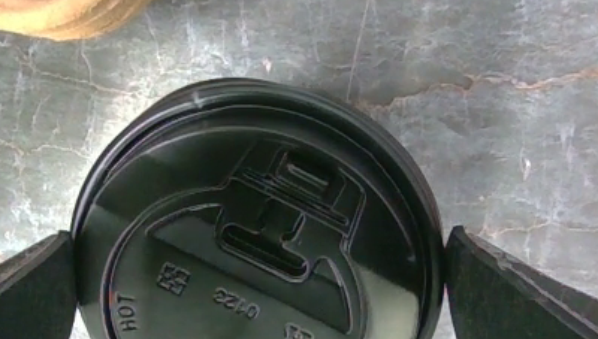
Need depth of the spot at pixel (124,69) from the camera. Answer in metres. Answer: It's roughly 0.258 metres from the lens.
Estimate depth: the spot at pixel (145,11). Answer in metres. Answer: The depth is 0.253 metres.
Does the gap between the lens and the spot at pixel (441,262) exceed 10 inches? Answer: no
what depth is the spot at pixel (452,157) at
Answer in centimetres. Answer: I'd say 25.2 centimetres.
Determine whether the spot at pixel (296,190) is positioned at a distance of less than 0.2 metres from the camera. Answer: yes
